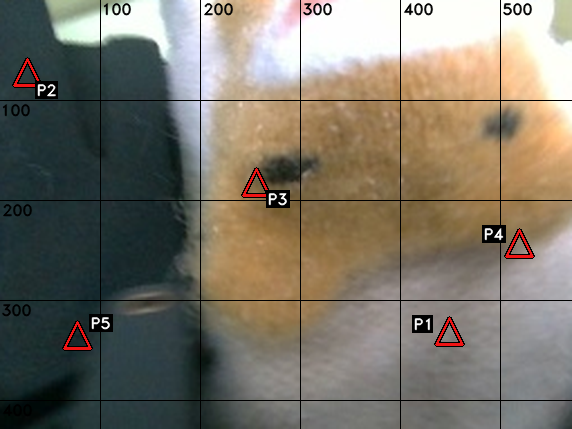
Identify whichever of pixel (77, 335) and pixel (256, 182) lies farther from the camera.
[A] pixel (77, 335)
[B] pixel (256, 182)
A
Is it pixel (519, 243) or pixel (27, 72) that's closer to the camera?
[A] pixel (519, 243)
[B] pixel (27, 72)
A
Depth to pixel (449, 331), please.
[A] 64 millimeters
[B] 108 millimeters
A
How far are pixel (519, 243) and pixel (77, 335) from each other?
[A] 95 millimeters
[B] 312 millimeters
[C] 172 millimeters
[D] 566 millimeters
A
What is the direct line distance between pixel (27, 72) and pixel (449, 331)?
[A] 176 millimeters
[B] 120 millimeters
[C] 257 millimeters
B
